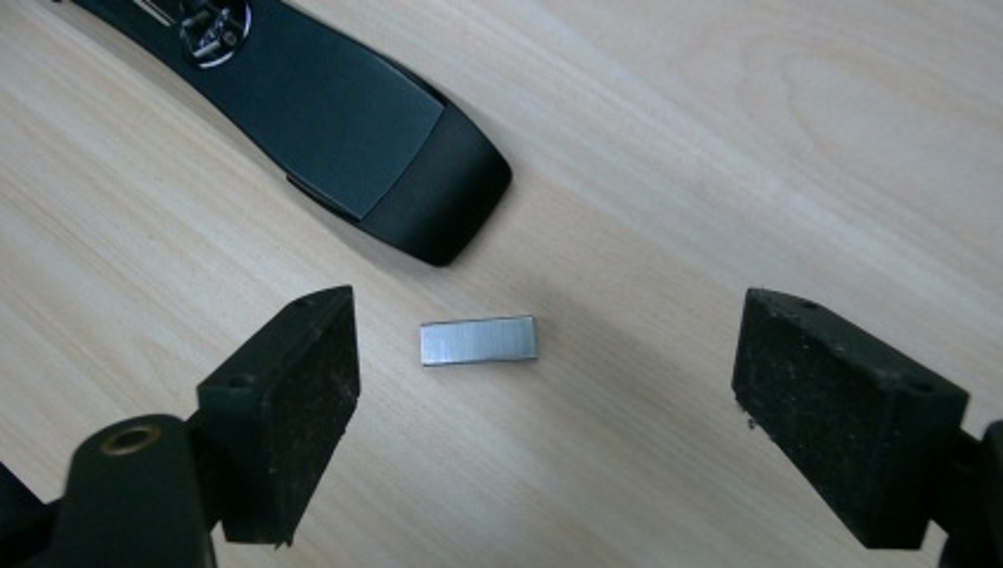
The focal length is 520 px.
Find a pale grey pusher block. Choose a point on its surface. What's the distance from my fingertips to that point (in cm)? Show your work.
Where the fingertips would meet: pixel (541, 313), depth ≈ 11.2 cm
Pale grey pusher block: pixel (500, 337), depth ≈ 14.9 cm
Forward = object depth − fingertip depth = 14.9 − 11.2 = 3.7 cm
Right of the fingertips ≈ -0.9 cm
Down from the fingertips ≈ 0.9 cm
Straight-line distance = √(forward² + right² + down²) = √(3.7² + (-0.9)² + 0.9²) = 3.9 cm
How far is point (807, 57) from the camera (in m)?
0.155
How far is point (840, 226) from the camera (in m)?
0.149
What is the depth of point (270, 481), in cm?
6.6
